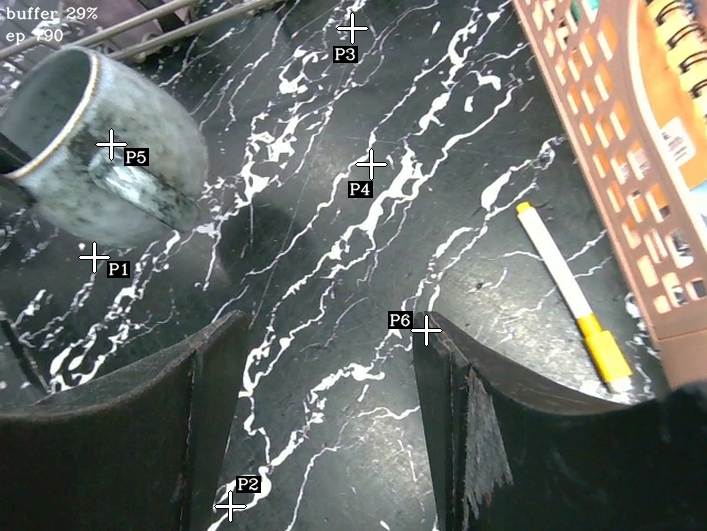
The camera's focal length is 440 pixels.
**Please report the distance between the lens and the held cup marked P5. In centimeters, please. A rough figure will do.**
20

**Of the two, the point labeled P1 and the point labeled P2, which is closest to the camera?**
point labeled P2

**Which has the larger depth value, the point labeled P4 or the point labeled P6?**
point labeled P4

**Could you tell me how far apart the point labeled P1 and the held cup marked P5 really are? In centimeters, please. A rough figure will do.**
21

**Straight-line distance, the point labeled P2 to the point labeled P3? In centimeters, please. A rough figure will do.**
35

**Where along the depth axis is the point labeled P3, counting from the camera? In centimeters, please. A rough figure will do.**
33

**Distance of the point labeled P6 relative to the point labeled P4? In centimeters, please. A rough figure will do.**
19

